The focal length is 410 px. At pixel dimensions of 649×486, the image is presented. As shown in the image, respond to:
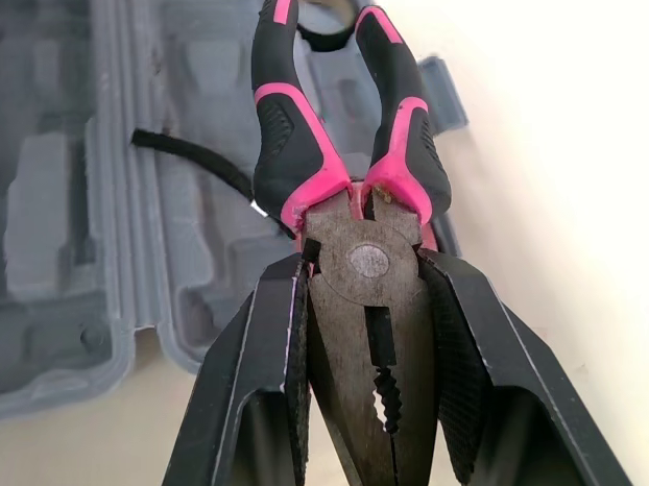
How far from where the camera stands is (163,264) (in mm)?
142

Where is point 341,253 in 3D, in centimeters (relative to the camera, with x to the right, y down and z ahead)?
(0.3, 0.2, 8.3)

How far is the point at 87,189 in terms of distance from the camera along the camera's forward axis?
15.4 cm

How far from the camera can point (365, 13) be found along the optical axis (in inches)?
5.32

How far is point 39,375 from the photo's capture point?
0.131 m

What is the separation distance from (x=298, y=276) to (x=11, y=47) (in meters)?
0.184

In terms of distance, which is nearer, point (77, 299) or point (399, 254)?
point (399, 254)

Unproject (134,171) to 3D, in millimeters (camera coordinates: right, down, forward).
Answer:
(-72, -27, 153)

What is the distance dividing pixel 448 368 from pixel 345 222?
3.5 centimetres

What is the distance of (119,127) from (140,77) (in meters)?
0.024

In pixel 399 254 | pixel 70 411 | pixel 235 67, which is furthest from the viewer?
pixel 235 67

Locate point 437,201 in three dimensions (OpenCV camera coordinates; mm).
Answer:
(27, -10, 97)

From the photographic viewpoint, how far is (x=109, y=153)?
0.157m

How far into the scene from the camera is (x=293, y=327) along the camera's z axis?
65 millimetres

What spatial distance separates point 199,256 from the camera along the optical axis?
0.150 meters

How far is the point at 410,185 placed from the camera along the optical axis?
9.3cm

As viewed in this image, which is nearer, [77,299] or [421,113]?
[421,113]

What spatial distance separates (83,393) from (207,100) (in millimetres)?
124

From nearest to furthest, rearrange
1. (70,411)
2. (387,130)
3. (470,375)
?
1. (470,375)
2. (387,130)
3. (70,411)

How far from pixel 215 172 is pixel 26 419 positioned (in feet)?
0.347

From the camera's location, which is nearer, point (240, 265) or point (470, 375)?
point (470, 375)

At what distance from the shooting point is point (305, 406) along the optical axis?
0.070 metres

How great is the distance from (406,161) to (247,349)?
0.192 feet
